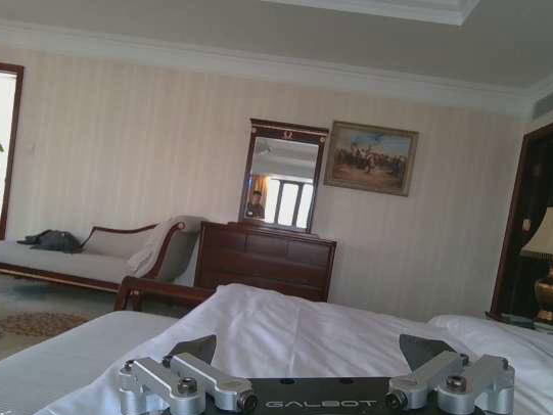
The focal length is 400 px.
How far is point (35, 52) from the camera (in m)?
3.782
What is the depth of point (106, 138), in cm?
379.8
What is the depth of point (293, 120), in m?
3.721
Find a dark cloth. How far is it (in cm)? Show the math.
Pixel: (58, 240)
Edges: (24, 237), (80, 244)
Span in pixels = sqrt((80 - 24)^2 + (244 - 237)^2) = 56 px
Actual span ≈ 48.3 cm
Depth = focal length * actual span / span in pixels = 400 * 48.3 / 56 = 345.0 cm
